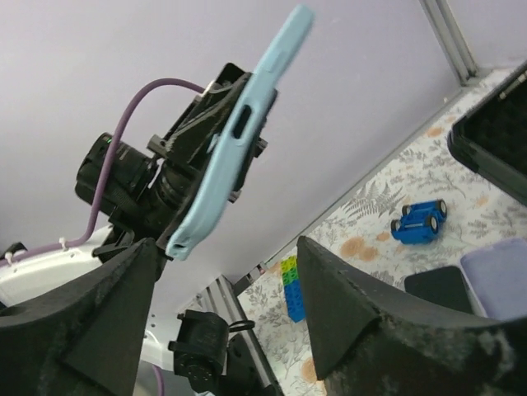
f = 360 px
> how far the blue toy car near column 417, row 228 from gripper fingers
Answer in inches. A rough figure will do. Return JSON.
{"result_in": 17}
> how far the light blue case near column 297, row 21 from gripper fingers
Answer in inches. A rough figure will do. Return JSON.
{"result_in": 5}
